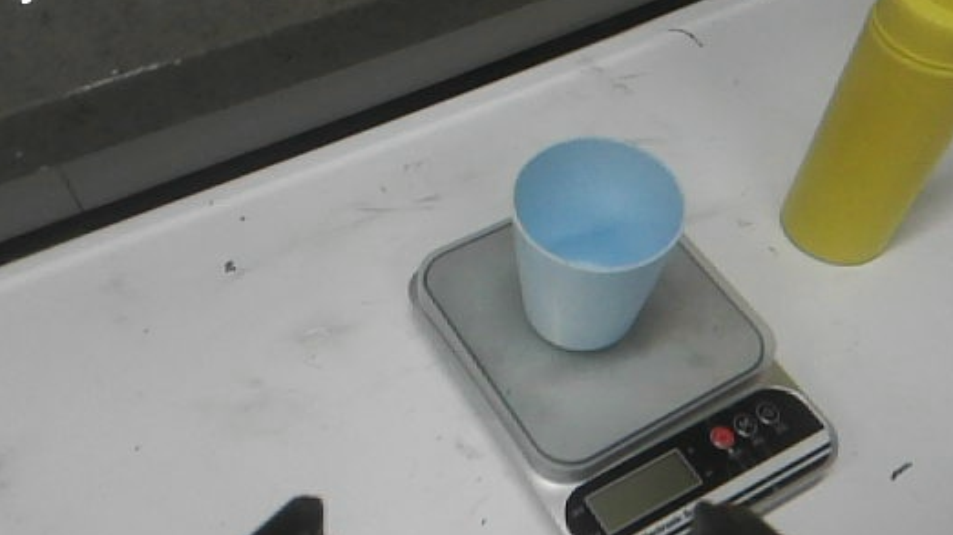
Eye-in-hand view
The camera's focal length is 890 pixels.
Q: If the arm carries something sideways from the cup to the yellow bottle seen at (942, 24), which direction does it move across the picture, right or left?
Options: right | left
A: right
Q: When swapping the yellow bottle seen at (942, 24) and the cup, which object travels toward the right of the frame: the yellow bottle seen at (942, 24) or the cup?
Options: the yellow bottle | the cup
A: the cup
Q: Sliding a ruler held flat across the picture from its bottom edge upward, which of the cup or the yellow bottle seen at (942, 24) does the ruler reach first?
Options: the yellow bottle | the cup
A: the cup
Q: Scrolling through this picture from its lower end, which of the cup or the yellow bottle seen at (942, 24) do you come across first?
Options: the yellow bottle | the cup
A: the cup
